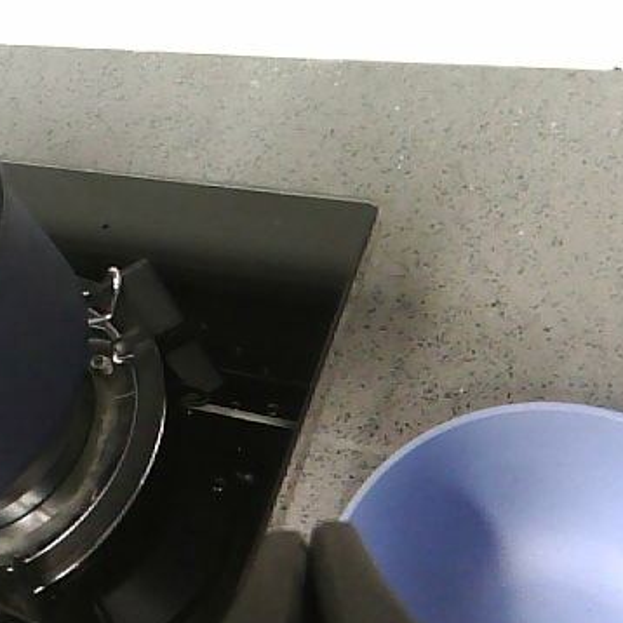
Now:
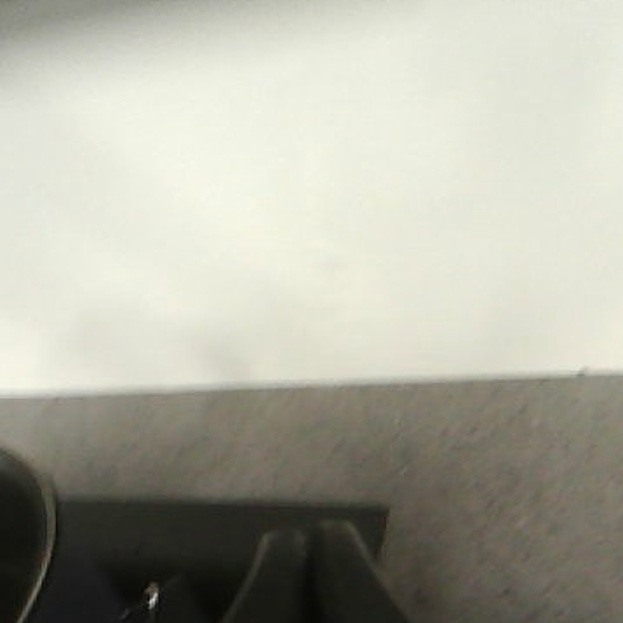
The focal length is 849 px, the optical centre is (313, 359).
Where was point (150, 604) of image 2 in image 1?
[113, 285]
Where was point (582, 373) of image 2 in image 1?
[617, 68]
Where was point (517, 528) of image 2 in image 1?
[517, 238]
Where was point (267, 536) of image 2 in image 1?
[244, 226]
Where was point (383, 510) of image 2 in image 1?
[373, 207]
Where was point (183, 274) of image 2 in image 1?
out of view
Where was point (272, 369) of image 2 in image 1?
[261, 35]
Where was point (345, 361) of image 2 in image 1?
[347, 32]
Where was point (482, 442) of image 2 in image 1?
[493, 141]
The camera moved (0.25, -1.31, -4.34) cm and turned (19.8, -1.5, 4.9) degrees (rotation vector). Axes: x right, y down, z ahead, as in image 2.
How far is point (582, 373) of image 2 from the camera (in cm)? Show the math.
Same point in image 1: (617, 68)
Lens distortion: small
Corrected for the turn = (617, 68) rotated by (-19.8, 1.5, -4.9) degrees = (611, 346)
Parallax in x = 611 - 582 = 29 px
Pixels from centre = 611 - 313 = 298 px
Depth = (focal length · move right - pixels from centre · move ahead) / parallax = (849 · 0.25 - 298 · (-4.34)) / 29 = (212.25 - (-1293.32)) / 29 = 1505.57 / 29 = 51.9 cm
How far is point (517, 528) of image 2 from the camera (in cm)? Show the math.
Same point in image 1: (517, 238)
Lens distortion: small
Corrected for the turn = (517, 238) rotated by (-19.8, 1.5, -4.9) degrees = (544, 516)
Parallax in x = 544 - 517 = 27 px
Pixels from centre = 544 - 313 = 231 px
Depth = (focal length · move right - pixels from centre · move ahead) / parallax = (849 · 0.25 - 231 · (-4.34)) / 27 = (212.25 - (-1002.54)) / 27 = 1214.79 / 27 = 45.0 cm
